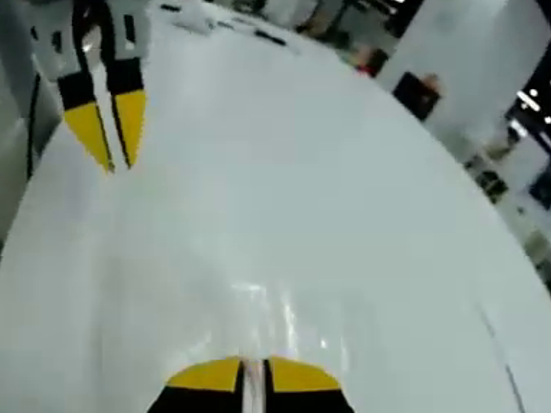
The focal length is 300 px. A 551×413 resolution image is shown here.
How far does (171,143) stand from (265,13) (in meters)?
4.698

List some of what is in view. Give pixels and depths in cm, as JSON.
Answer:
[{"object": "table", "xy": [364, 216], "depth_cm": 40.0}, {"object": "bag", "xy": [252, 324], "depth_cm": 21.7}]

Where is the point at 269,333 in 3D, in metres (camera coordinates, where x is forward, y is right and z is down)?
(0.218, -0.003, 0.097)

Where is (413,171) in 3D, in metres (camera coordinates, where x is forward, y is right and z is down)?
(0.643, 0.316, -0.078)

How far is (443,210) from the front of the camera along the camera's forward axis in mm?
580

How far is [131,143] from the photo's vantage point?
0.574ft

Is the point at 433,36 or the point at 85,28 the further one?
the point at 433,36

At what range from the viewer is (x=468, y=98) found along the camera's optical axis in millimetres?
2263

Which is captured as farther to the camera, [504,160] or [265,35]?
[504,160]

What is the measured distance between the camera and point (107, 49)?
0.157 meters

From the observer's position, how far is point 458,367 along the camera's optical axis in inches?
10.86

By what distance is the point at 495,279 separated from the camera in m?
0.489

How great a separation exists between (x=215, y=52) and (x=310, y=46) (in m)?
0.814

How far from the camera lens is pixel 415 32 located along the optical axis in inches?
105.40

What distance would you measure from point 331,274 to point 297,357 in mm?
102

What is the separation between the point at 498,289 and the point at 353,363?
44.6cm

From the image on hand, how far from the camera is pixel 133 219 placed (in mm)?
231

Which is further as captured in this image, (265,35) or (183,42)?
(265,35)
